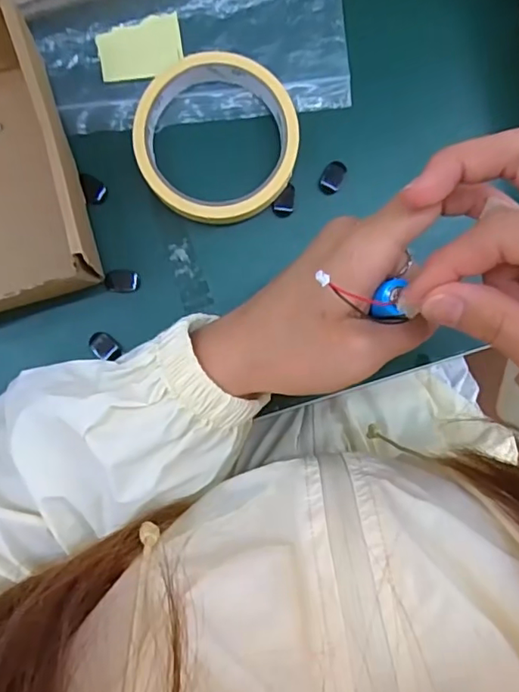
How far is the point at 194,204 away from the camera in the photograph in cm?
31.3

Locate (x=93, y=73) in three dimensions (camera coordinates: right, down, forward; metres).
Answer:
(-0.099, -0.161, 0.324)

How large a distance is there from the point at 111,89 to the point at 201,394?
204 mm

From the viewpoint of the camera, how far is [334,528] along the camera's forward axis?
20.1 cm

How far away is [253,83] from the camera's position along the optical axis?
322 millimetres

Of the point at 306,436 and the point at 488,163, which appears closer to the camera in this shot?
the point at 488,163

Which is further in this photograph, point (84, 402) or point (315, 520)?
point (84, 402)

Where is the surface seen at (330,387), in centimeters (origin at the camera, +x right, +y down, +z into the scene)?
(2.9, 1.7, 22.2)

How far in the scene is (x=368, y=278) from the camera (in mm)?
210

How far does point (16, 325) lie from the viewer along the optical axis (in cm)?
32.4

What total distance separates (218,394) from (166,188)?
0.14 m

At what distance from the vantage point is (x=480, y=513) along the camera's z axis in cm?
21.8

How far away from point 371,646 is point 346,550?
1.25 inches

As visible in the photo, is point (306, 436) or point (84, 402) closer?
point (84, 402)

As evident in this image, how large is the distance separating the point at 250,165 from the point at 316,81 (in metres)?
0.06

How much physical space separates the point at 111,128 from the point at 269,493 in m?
0.23

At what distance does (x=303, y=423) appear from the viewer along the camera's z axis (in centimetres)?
44.3

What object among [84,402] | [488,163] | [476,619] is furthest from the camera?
[84,402]

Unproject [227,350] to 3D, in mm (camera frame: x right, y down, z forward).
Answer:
(-14, 2, 239)

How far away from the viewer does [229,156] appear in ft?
1.11

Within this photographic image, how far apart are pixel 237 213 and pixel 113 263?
0.08 meters

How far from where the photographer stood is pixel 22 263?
335mm

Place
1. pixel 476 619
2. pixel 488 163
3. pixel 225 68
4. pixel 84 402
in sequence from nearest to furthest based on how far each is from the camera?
pixel 476 619, pixel 488 163, pixel 84 402, pixel 225 68
